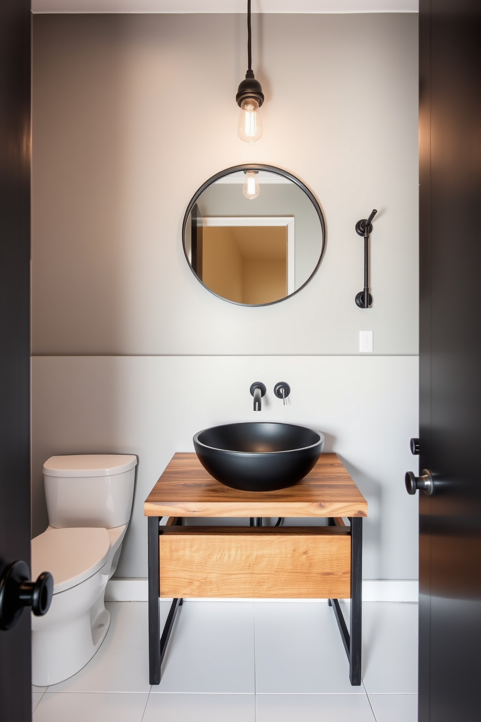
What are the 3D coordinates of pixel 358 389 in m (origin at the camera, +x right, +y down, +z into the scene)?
(0.50, 0.12, 1.80)

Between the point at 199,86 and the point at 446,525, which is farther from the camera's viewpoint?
the point at 199,86

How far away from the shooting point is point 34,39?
1.79m

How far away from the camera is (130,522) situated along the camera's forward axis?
182 centimetres

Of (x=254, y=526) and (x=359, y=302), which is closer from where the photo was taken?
(x=254, y=526)

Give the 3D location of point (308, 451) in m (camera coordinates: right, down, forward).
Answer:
(0.21, 0.28, 1.32)

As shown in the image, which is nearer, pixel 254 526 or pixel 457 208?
pixel 457 208

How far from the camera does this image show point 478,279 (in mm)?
674

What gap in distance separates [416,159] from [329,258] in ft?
1.81

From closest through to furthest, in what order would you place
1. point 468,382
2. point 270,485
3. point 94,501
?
point 468,382 < point 270,485 < point 94,501

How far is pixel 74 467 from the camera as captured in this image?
5.48ft

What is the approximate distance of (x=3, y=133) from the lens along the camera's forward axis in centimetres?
53

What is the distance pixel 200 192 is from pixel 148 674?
1.80 meters

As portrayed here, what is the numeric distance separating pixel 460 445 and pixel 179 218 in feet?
4.76

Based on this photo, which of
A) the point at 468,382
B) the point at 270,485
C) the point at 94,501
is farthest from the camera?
the point at 94,501

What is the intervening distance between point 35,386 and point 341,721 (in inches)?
64.0

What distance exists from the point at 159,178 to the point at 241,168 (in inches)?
13.7

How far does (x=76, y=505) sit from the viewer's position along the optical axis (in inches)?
65.3

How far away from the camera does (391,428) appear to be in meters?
1.81

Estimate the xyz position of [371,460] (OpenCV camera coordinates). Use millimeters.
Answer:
(564, 428, 1810)

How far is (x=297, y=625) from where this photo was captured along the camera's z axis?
1654mm

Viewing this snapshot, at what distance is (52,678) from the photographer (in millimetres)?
1386

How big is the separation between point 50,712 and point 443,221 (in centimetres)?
172
